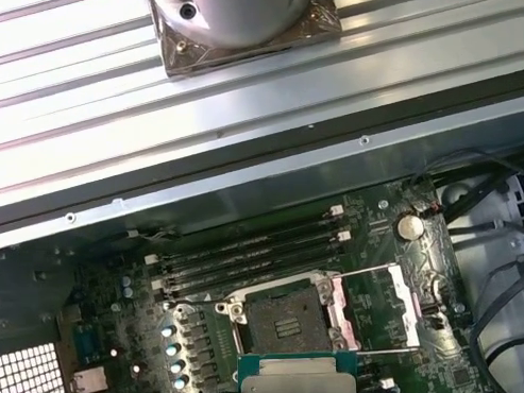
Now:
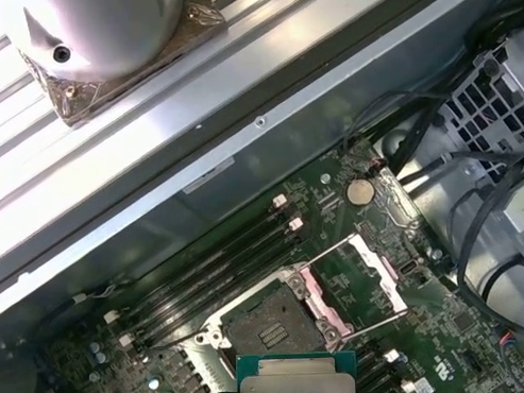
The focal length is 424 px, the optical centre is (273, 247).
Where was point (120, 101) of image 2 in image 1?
[221, 70]
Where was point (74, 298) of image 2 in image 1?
[128, 233]
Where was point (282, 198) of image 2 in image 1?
[339, 208]
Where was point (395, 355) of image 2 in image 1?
[391, 384]
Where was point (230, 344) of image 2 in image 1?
[245, 322]
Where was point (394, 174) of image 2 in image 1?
[446, 222]
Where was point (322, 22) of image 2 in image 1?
[426, 63]
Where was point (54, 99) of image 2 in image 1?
[165, 48]
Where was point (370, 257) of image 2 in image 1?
[402, 289]
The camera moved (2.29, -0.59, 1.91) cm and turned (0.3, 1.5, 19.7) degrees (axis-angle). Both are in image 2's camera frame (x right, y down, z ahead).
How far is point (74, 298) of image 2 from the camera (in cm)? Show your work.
Same point in image 1: (128, 233)
Lens distortion: small
With the camera's turn undone = (128, 233) rotated by (-0.3, -1.5, -19.7) degrees = (120, 287)
Disparity in x = 120 − 74 = 46 px
Pixels from centre = 120 − 273 = -153 px
Depth = (focal length × move right − pixels from centre × move ahead) ÷ disparity = (424 × 2.29 − (-153) × 1.91) ÷ 46 = (970.96 − (-292.23)) ÷ 46 = 1263.19 ÷ 46 = 27.5 cm
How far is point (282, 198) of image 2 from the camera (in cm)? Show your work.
Same point in image 1: (339, 208)
Lens distortion: small
With the camera's turn undone = (339, 208) rotated by (-0.3, -1.5, -19.7) degrees = (311, 192)
Disparity in x = 311 − 282 = 29 px
Pixels from centre = 311 − 273 = 38 px
Depth = (focal length × move right − pixels from centre × move ahead) ÷ disparity = (424 × 2.29 − 38 × 1.91) ÷ 29 = (970.96 − 72.58) ÷ 29 = 898.38 ÷ 29 = 31.0 cm
